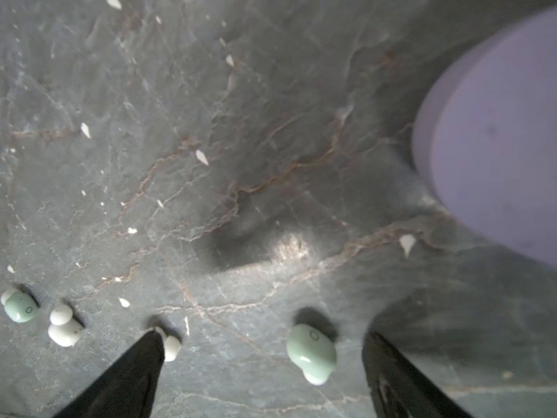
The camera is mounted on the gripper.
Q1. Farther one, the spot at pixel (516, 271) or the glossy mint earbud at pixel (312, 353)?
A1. glossy mint earbud at pixel (312, 353)

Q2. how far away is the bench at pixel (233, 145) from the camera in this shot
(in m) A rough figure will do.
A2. 0.08

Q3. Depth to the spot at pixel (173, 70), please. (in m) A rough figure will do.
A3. 0.08

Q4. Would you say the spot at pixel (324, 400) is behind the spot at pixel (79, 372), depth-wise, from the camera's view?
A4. No.

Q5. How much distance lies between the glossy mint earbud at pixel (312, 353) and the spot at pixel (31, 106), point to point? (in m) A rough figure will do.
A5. 0.16

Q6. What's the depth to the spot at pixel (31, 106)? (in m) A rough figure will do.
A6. 0.10

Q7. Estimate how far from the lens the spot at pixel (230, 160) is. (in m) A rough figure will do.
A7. 0.09

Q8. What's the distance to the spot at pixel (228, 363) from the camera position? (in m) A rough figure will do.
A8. 0.13

